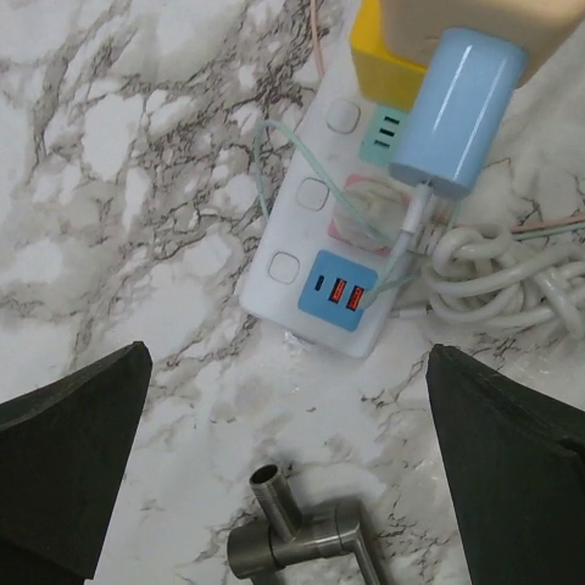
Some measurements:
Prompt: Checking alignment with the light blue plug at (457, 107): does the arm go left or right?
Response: right

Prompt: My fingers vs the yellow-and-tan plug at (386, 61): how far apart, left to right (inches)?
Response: 1.4 in right

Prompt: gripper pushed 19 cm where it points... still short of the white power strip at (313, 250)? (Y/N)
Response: N

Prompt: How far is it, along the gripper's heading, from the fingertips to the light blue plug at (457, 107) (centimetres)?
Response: 5.1 cm

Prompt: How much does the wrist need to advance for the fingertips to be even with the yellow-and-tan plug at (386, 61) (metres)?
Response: 0.104 m

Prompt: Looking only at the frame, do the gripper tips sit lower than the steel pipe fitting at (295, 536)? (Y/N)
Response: N

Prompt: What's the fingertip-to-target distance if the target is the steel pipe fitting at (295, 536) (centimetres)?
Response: 17.7 cm

